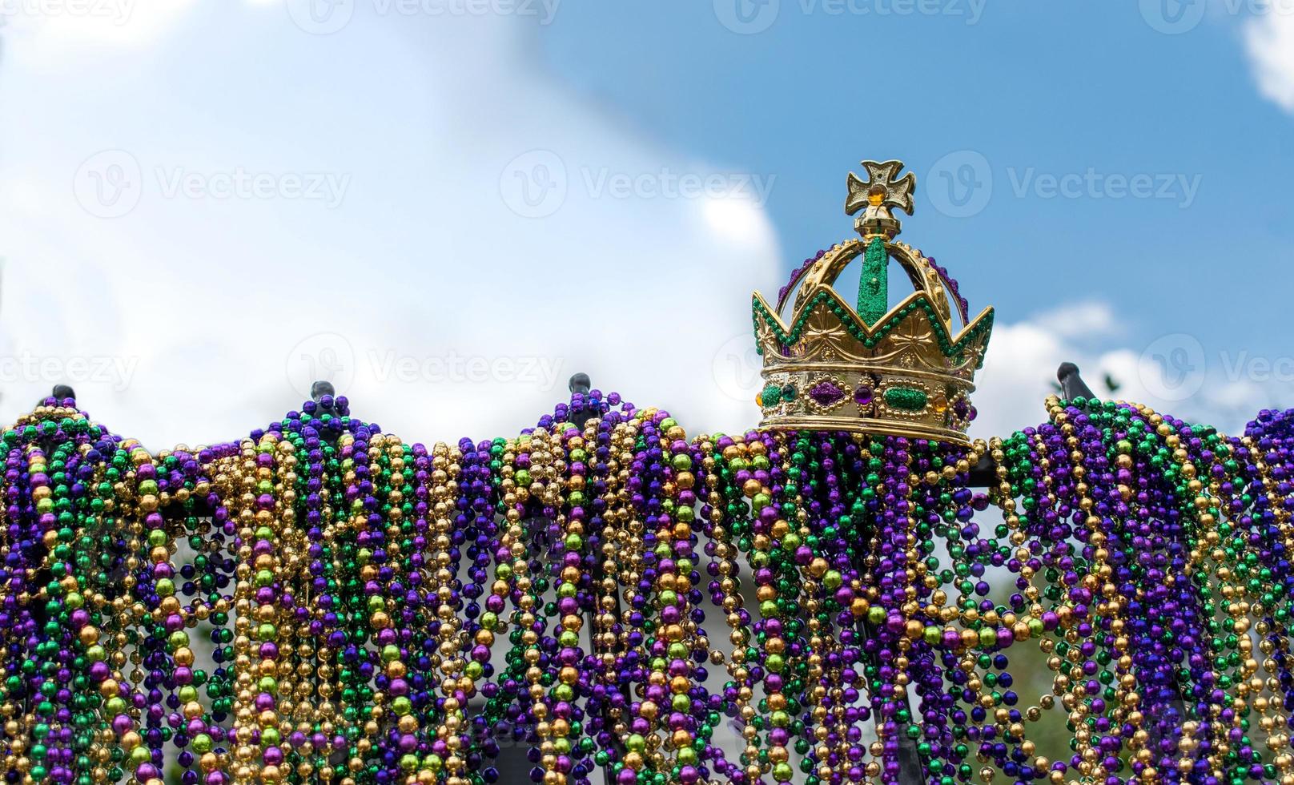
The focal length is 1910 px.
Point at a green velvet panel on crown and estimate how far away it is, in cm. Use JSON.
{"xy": [874, 283], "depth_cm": 120.3}
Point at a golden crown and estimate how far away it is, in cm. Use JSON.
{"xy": [872, 335], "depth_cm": 117.5}
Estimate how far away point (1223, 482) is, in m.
1.213
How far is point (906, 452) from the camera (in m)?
1.186
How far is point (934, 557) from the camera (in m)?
1.184
